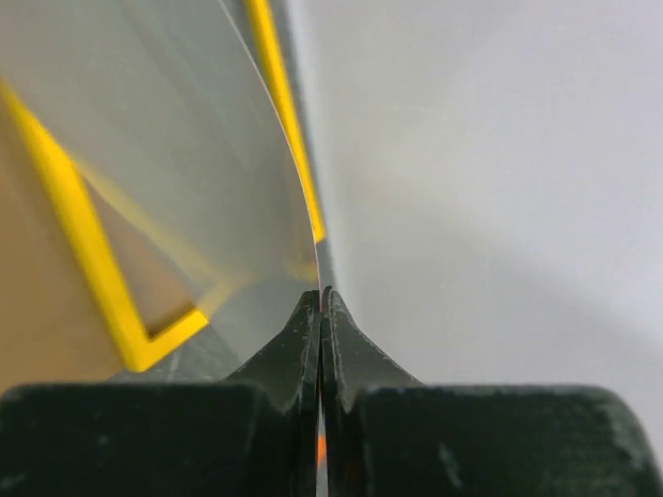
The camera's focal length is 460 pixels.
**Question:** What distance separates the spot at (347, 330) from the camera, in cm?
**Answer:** 10.5 cm

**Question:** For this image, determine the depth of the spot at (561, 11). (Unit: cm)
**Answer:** 50.2 cm

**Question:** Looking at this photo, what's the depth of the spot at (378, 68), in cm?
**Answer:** 62.8 cm

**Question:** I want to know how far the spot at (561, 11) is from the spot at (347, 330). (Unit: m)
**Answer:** 0.544 m

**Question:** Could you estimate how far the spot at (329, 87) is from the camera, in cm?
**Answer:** 67.4 cm

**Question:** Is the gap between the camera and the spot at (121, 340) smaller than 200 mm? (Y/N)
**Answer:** N

